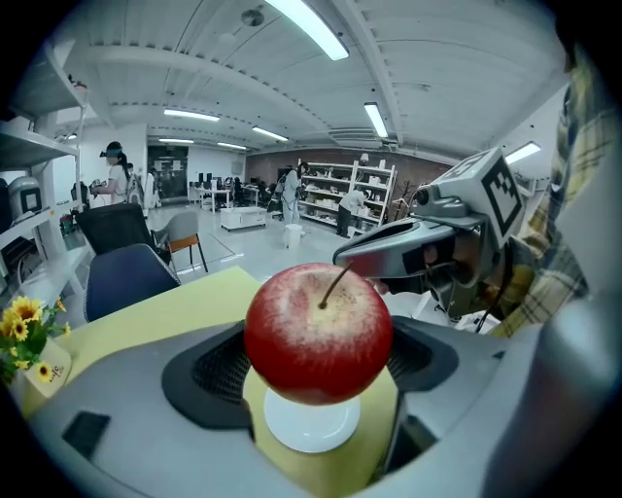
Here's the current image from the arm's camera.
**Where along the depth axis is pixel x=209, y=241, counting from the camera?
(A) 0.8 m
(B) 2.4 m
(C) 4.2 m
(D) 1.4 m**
(B)

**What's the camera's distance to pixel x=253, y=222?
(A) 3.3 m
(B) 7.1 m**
(A)

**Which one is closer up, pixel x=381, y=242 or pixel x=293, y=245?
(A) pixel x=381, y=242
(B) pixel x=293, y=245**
(A)

